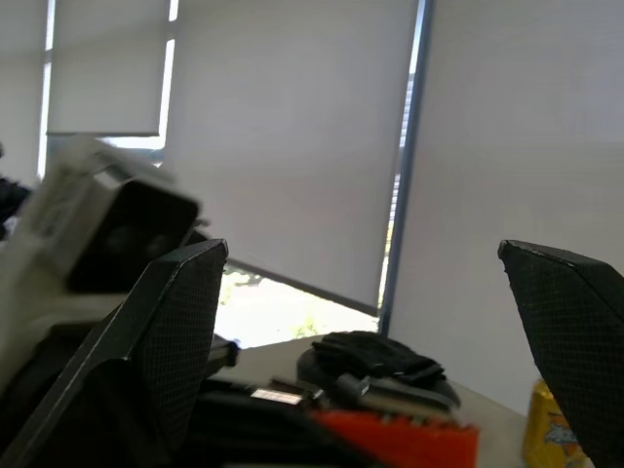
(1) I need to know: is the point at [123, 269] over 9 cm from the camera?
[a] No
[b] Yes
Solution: b
